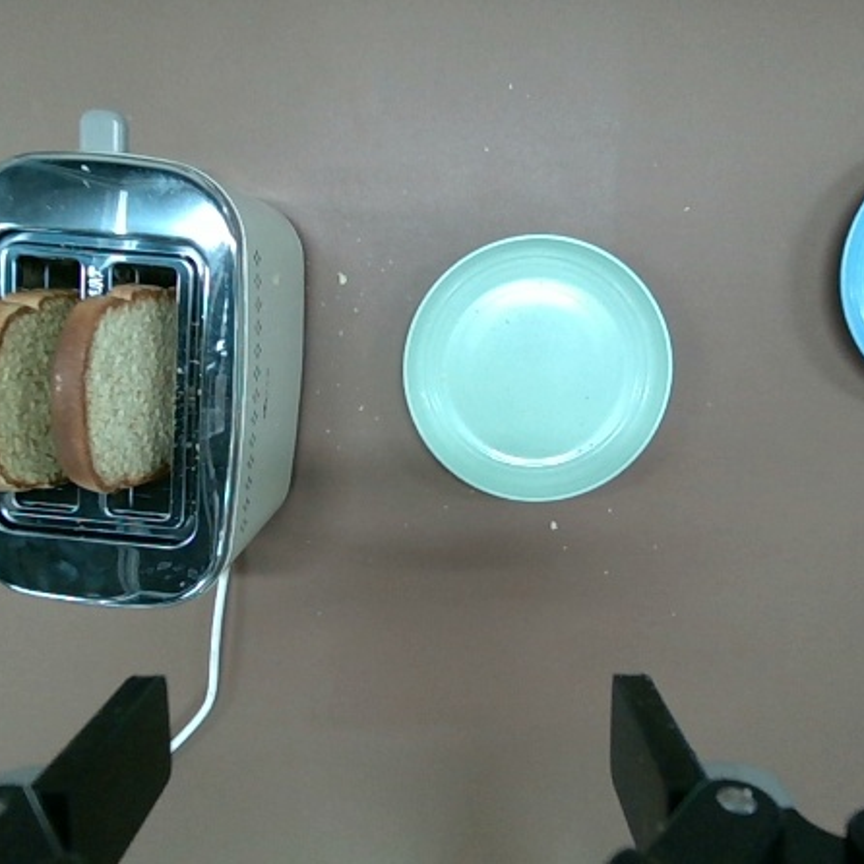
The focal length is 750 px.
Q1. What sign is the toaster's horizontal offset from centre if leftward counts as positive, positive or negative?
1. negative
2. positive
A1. 2.

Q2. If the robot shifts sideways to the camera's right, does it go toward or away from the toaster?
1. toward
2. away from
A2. 2.

